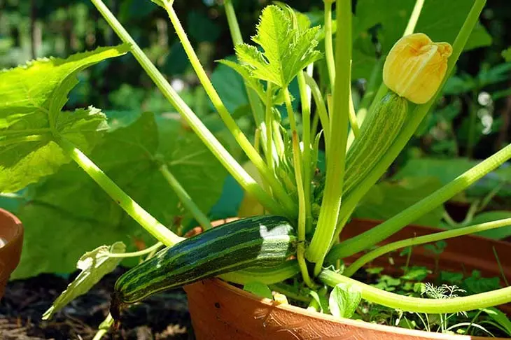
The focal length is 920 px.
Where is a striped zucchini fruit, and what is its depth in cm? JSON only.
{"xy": [208, 257], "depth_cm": 83.5}
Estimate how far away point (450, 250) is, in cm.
105.7
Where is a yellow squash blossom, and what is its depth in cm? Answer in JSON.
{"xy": [416, 67], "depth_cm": 83.3}
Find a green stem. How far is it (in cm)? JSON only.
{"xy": [299, 191], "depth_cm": 85.0}
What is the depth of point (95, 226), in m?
1.165
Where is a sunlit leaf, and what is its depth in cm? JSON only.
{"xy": [88, 274], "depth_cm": 87.9}
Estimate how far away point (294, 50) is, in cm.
82.9
